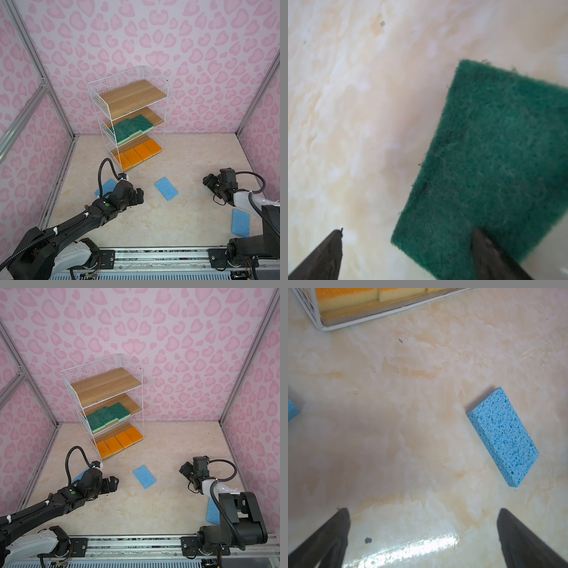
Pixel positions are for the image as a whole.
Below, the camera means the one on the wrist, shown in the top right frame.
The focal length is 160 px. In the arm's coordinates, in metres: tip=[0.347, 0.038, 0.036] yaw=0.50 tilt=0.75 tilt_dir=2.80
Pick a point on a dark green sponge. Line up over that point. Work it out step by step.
Dark green sponge: pixel (514, 155)
Going straight down, the gripper lands at: (424, 222)
Gap right in the image ≈ 0.056 m
Gap up in the image ≈ 0.044 m
Image right, in the arm's axes = (cos(yaw), sin(yaw)) = (cos(0.50), sin(0.50)) = (0.878, 0.479)
Image up, in the arm's axes = (-sin(yaw), cos(yaw)) = (-0.479, 0.878)
Move = gap right × image right + gap up × image up = 0.056 × (0.878, 0.479) + 0.044 × (-0.479, 0.878) = (0.028, 0.065) m
New position = tip + move = (0.347, 0.038) + (0.028, 0.065) = (0.375, 0.103) m
Length of the move = √(0.028² + 0.065²) = 0.071 m
Lined up already (within 0.02 m)? 0.071 ≥ 0.02, so no
